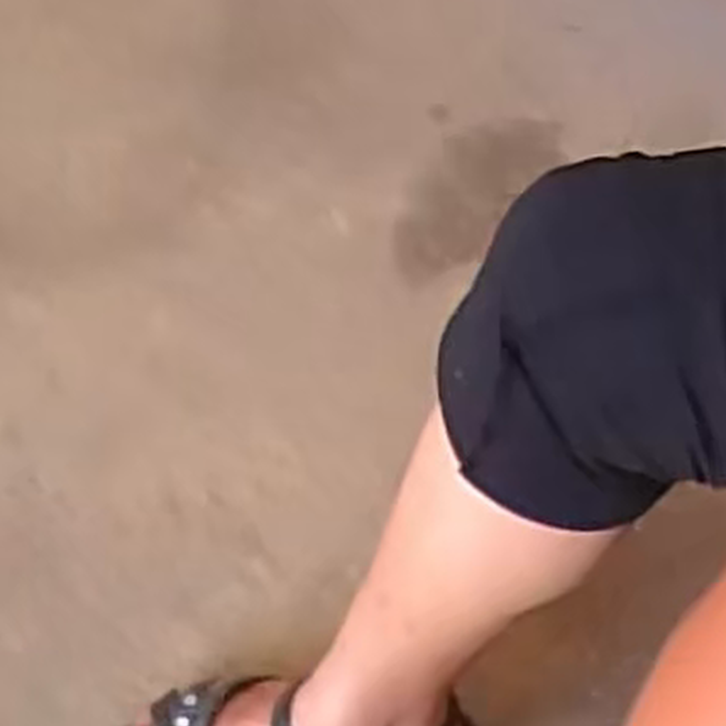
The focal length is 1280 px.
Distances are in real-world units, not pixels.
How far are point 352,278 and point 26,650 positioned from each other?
36.0 cm

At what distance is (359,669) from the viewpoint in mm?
692

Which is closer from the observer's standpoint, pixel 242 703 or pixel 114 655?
pixel 242 703

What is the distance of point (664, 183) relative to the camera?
0.48 metres

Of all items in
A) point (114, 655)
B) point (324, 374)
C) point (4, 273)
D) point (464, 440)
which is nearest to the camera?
point (464, 440)

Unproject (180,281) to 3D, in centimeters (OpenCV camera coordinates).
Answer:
(-14.8, -6.8, 105.8)

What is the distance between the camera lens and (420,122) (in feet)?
3.72

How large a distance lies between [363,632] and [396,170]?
1.655ft

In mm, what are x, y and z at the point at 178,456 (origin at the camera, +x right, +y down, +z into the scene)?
(-136, 68, 978)

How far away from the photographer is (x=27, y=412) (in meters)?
1.02

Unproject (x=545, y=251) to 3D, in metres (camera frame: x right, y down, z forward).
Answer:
(0.072, -0.044, 0.495)

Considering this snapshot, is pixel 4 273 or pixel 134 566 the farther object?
pixel 4 273

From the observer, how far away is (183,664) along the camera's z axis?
889 mm

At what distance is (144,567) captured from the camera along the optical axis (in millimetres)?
927

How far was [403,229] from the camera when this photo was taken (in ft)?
3.46

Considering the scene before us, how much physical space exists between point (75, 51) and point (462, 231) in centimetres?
46.9

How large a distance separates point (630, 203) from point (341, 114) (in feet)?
2.29

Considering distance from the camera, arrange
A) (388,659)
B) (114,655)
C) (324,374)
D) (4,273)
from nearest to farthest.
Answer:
(388,659)
(114,655)
(324,374)
(4,273)

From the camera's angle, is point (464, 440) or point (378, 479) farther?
point (378, 479)

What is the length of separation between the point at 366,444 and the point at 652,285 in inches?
19.31

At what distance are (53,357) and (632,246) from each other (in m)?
0.67

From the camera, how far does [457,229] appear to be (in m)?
1.04

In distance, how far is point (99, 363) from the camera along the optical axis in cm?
103.8
